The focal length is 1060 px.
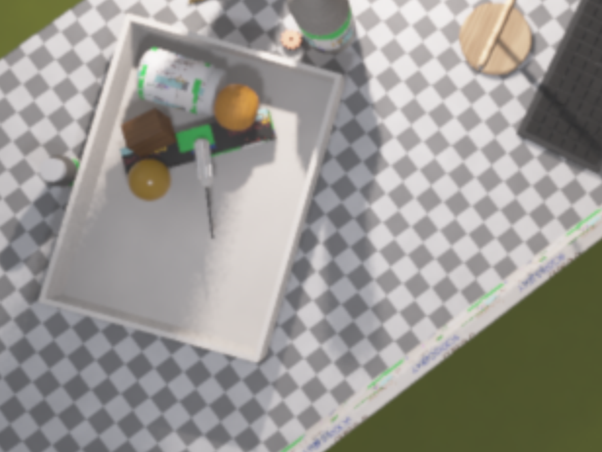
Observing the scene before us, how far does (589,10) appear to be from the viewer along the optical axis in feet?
4.76

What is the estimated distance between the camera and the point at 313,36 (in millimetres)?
1370

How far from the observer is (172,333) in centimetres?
145.7

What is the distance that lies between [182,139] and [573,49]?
1.840ft

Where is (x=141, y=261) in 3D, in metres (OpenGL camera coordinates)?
(-0.218, -0.047, -1.535)

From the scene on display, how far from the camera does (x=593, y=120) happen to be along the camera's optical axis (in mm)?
1455

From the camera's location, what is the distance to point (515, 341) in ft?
7.55

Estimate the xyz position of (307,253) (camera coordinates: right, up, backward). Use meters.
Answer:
(0.011, -0.038, -1.513)

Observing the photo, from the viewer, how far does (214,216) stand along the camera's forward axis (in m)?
1.52

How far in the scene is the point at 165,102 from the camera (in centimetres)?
148.0

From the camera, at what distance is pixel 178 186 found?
1529 millimetres

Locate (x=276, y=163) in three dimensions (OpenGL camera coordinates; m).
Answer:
(-0.033, 0.089, -1.514)

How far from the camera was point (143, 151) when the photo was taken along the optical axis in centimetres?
148.1
